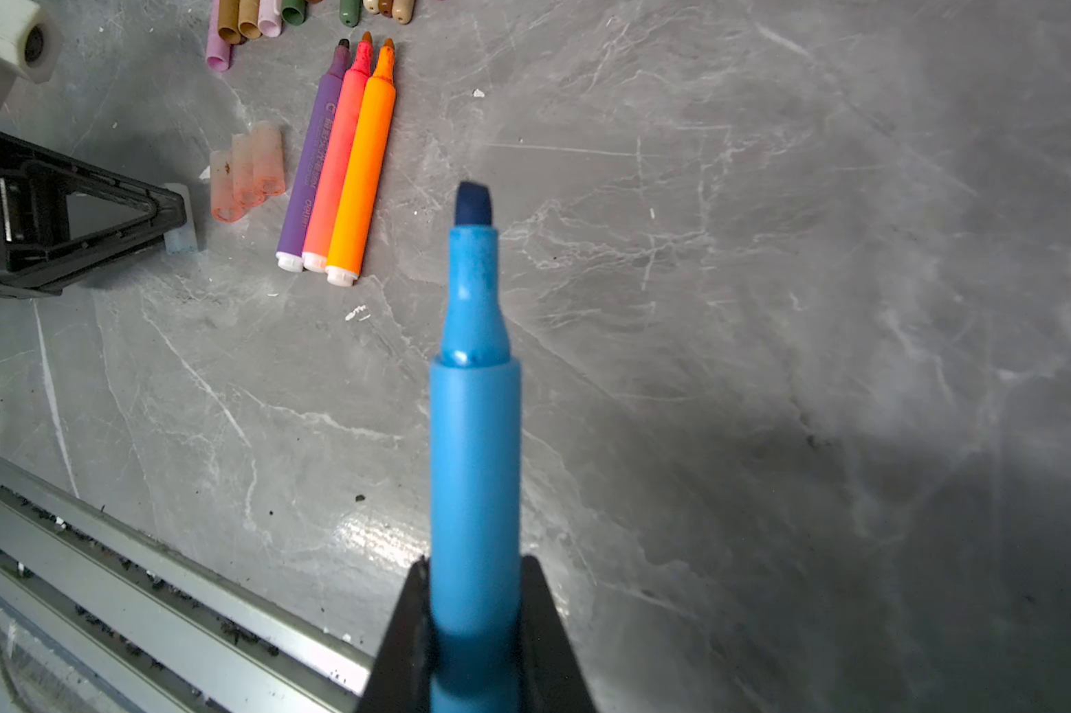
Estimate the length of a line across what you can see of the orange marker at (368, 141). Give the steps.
Physical span: about 12.4 cm
Endpoints: (339, 286), (390, 38)
Apparent span = sqrt((390 - 339)^2 + (286 - 38)^2) = 253 px
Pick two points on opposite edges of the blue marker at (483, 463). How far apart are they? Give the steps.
Physical span: about 1.3 cm
Endpoints: (431, 463), (519, 463)
Apparent span = 519 - 431 = 88 px
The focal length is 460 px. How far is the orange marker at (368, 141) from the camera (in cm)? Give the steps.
Depth = focal length * physical span / apparent span = 460 * 12.4 / 253 = 22.5 cm
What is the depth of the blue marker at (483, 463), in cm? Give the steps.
Depth = focal length * physical span / apparent span = 460 * 1.3 / 88 = 6.8 cm
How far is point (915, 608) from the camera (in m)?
0.127
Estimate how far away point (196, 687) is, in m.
0.206
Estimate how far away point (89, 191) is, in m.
0.248
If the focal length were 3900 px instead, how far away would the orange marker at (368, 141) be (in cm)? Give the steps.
Depth = focal length * physical span / apparent span = 3900 * 12.4 / 253 = 191.1 cm
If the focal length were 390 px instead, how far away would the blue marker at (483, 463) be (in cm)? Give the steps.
Depth = focal length * physical span / apparent span = 390 * 1.3 / 88 = 5.8 cm
